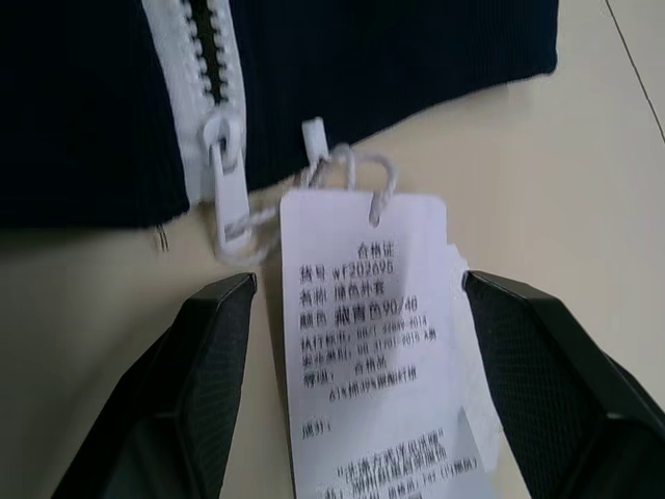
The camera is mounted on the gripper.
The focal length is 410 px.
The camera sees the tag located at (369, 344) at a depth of 0.11 meters.
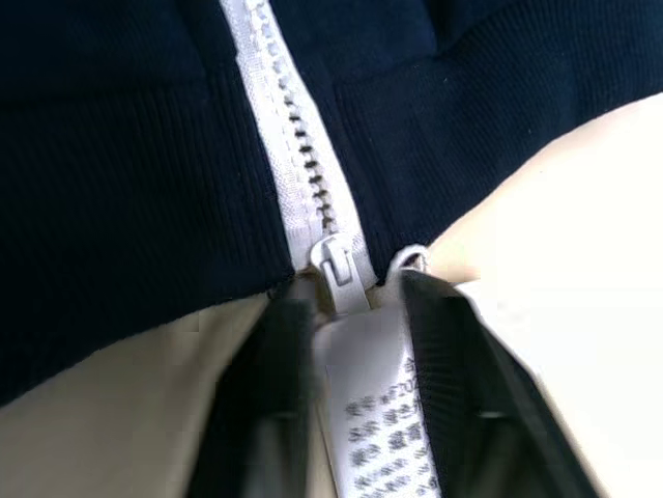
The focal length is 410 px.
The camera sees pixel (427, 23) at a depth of 0.10 meters.
